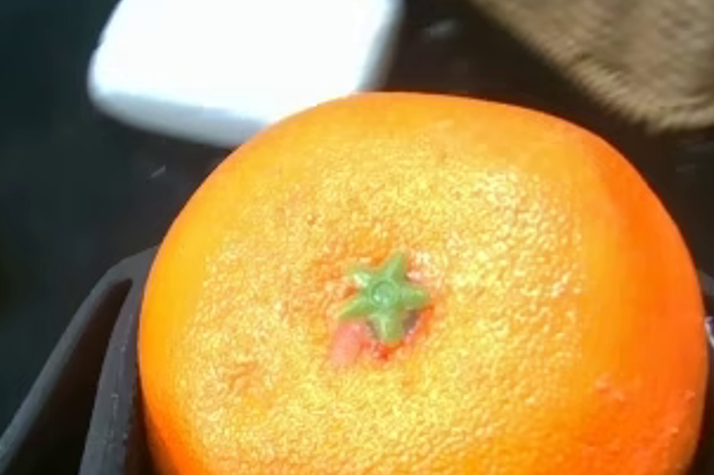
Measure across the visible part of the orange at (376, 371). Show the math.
Physical size ≈ 6.9 cm
Endpoints: (143, 371), (705, 371)
Size in pixels = 705 - 143 = 562 px
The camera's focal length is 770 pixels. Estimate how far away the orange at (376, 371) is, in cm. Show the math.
Depth = focal length × physical size / size in pixels = 770 × 6.9 / 562 = 9.5 cm
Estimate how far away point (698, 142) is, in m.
0.220
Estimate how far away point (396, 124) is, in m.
0.101
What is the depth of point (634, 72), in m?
0.212
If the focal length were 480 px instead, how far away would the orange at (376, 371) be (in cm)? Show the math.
Depth = focal length × physical size / size in pixels = 480 × 6.9 / 562 = 5.9 cm
